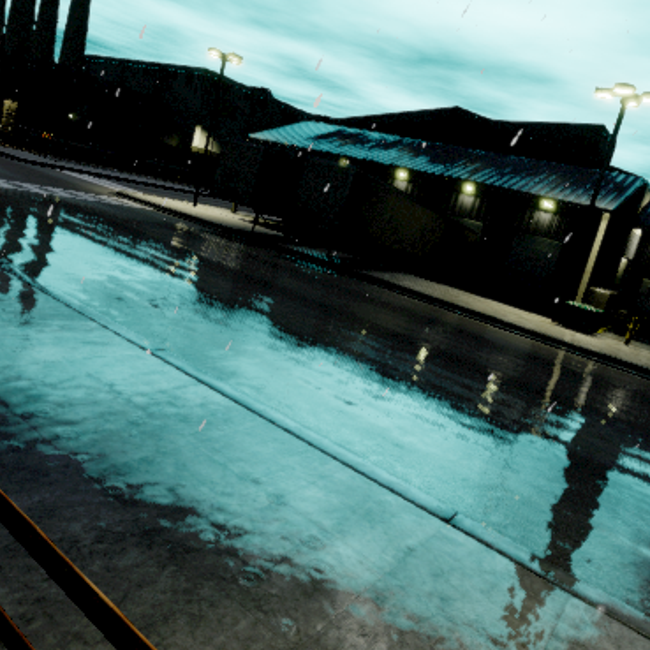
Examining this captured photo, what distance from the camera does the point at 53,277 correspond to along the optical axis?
12.4 m

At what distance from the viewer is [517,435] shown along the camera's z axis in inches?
386

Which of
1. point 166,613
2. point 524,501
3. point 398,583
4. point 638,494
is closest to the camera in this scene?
point 166,613

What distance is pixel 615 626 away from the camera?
16.1ft

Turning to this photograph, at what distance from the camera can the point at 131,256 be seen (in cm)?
1686

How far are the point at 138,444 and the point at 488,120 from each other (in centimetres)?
3446

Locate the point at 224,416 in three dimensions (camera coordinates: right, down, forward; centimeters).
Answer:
(-123, 111, 703)

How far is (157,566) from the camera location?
4.27 meters

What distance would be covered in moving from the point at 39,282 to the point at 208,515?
24.7 feet

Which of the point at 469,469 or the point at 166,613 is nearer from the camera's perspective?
the point at 166,613

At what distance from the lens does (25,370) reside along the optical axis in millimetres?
6906

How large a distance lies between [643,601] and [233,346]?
742 cm

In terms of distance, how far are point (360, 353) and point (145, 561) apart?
28.2ft

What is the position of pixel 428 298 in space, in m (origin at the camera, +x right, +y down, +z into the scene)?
(4.23, -1.13, 22.79)

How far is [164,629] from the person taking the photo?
374 cm

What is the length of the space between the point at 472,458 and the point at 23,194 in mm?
23285

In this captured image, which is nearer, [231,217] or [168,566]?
[168,566]

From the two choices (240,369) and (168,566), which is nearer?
(168,566)

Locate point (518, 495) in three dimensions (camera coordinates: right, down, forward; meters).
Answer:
(2.57, 2.24, 7.54)

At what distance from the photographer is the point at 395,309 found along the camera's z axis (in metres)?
19.3

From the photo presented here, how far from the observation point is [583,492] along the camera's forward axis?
817 centimetres

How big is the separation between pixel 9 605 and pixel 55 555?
1.52m

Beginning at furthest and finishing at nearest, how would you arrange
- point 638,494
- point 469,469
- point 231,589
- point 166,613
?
point 638,494
point 469,469
point 231,589
point 166,613
